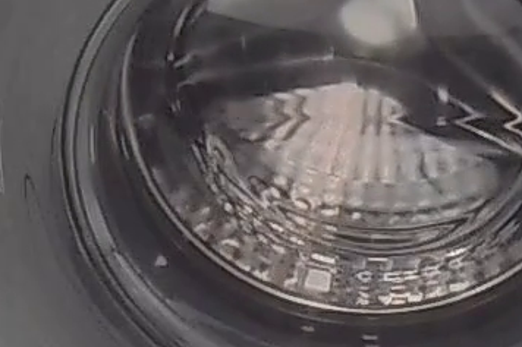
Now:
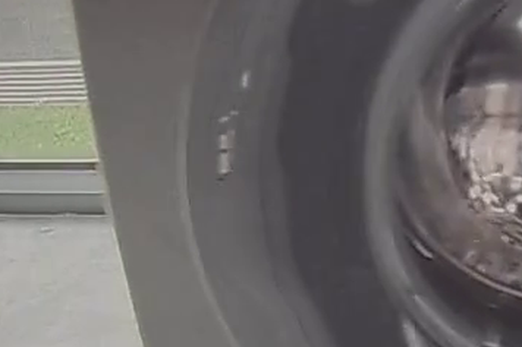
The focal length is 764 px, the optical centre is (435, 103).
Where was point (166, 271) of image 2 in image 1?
out of view
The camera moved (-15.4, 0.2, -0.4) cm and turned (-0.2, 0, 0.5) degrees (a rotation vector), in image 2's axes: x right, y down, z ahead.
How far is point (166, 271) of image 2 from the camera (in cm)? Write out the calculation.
In image 1: out of view, so can't triangulate
Depth by eye ~ 40.4 cm
